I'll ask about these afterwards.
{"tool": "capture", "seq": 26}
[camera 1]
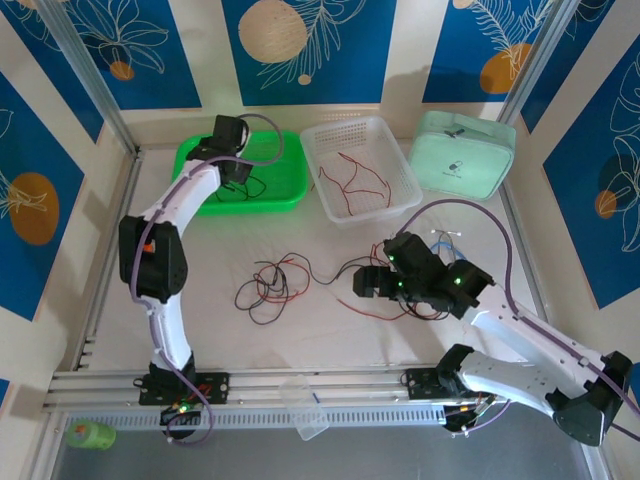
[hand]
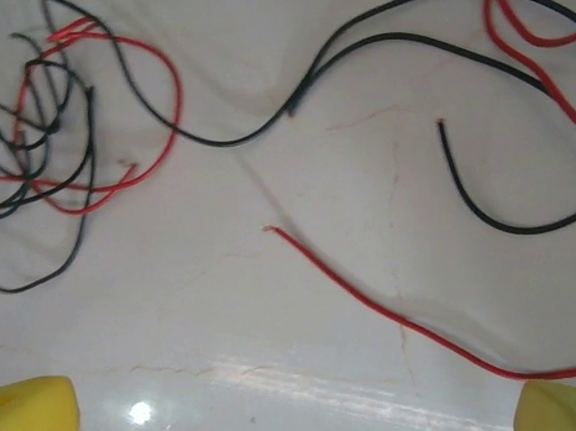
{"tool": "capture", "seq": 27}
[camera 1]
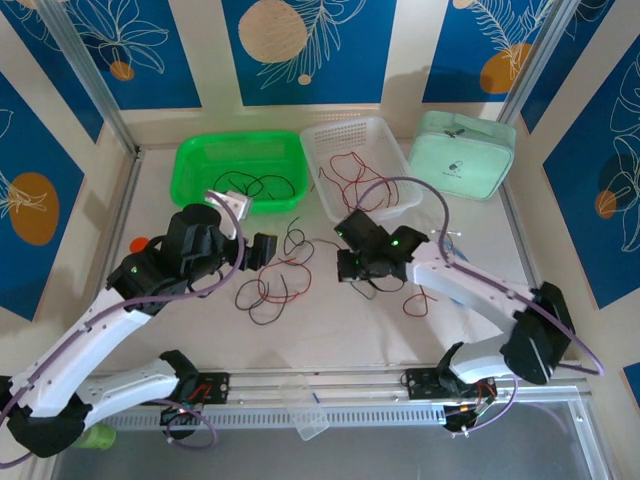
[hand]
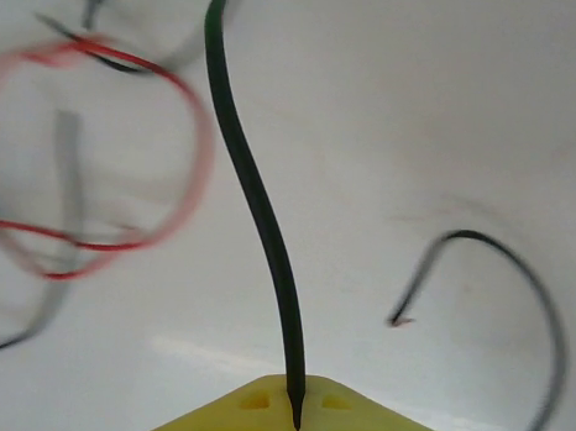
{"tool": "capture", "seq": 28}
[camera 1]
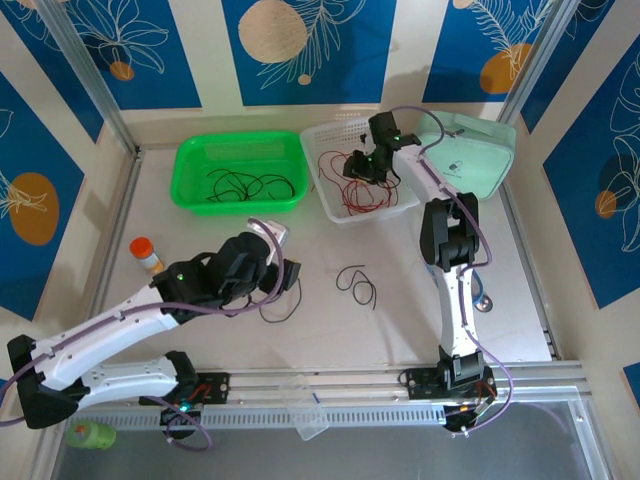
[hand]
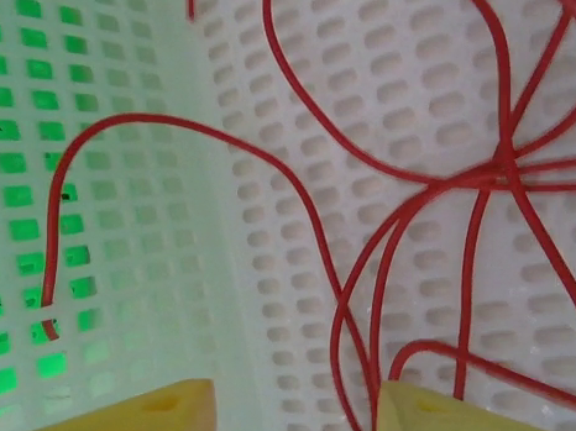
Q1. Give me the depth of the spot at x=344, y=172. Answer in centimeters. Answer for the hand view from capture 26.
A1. 25.0 cm

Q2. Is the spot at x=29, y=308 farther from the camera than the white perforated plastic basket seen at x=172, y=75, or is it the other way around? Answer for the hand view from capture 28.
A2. The white perforated plastic basket seen at x=172, y=75

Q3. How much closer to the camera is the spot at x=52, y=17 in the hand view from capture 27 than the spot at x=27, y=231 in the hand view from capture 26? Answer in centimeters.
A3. 8.8 cm

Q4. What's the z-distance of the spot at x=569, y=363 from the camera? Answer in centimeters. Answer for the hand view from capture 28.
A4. 13.9 cm

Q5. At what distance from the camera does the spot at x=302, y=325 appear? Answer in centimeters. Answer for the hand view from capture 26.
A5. 25.7 cm

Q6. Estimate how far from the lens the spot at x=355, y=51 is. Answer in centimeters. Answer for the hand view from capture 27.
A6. 21.4 cm

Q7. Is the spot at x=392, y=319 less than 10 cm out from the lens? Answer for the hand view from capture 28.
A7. Nope

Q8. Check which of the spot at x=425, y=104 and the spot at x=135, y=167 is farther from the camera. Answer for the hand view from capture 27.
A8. The spot at x=135, y=167

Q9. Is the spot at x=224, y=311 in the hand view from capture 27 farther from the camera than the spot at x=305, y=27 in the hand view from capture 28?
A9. Yep

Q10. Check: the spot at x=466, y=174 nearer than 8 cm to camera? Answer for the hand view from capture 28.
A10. Nope

